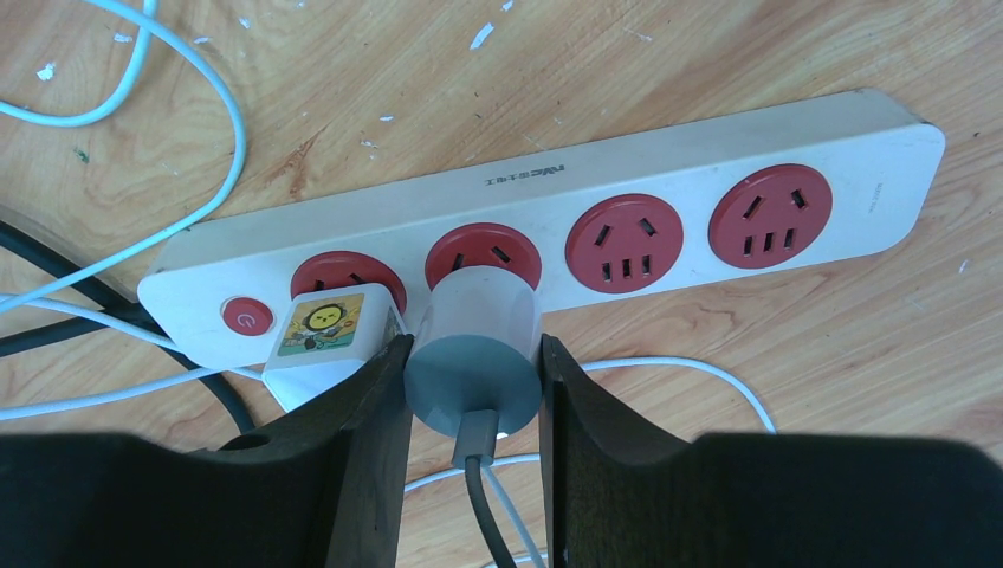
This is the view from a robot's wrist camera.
### In image pixel coordinates, with x growing rightward, does the yellow sticker located at x=325, y=318 have a smaller x value than the white power strip located at x=851, y=135?
a: no b: yes
b: yes

### Drawing a vertical divider line midway between the white power strip located at x=851, y=135 and the red switch located at x=248, y=318, which side of it is the white power strip located at x=851, y=135 on, left or right?
a: right b: left
a: right

### Sorting the white power strip located at x=851, y=135 and the yellow sticker located at x=325, y=318 by pixel row counted from the top, largest first, which ends up first in the list: the yellow sticker located at x=325, y=318 or the white power strip located at x=851, y=135?
a: the white power strip b: the yellow sticker
b: the yellow sticker

